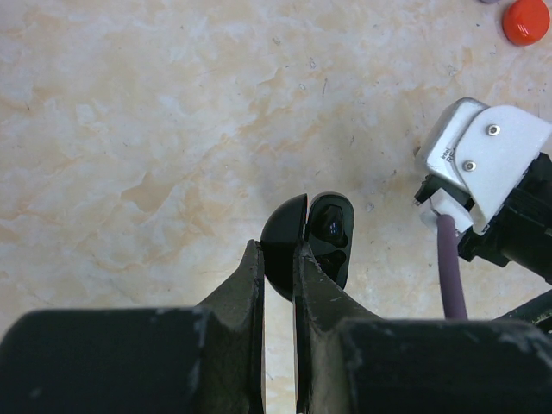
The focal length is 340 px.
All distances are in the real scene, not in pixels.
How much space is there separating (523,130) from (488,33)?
277 mm

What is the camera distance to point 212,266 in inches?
11.42

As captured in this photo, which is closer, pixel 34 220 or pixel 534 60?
pixel 34 220

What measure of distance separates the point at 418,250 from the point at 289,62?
221 mm

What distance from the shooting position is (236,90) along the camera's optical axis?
0.296 meters

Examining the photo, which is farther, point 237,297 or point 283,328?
point 283,328

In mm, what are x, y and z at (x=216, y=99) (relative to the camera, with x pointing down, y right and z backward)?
(-94, -56, -292)

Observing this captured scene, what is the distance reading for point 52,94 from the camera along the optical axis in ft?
0.859

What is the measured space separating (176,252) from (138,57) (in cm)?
16.5

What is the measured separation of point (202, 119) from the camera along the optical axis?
0.289 metres

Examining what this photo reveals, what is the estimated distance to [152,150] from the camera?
27.9 cm

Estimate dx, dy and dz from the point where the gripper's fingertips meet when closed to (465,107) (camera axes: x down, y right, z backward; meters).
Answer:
(-0.068, 0.089, -0.013)

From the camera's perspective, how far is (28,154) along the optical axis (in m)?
0.258

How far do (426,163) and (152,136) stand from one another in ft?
0.703

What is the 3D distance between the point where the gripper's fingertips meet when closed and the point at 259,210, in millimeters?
153

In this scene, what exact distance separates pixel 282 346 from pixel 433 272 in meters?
0.169

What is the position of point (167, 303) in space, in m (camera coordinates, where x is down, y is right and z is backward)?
(0.080, -0.094, -0.281)

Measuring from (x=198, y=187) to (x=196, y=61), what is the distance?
10.8 centimetres

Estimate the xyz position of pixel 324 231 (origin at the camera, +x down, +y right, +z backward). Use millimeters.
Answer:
(10, 19, -146)

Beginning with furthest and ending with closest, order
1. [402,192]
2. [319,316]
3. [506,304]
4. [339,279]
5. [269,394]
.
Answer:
1. [506,304]
2. [402,192]
3. [269,394]
4. [339,279]
5. [319,316]

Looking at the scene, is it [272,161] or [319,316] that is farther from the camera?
[272,161]

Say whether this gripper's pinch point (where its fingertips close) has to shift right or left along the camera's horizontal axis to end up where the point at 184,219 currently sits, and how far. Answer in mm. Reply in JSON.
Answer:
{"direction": "left", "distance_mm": 82}

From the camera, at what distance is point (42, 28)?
0.856 feet

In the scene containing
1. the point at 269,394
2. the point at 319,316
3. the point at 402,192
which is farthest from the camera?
the point at 402,192

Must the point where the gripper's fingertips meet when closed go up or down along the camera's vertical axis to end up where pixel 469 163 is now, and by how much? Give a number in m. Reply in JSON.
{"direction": "up", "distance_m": 0.041}

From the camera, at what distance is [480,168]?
163 millimetres

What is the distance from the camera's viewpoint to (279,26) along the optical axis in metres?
0.305
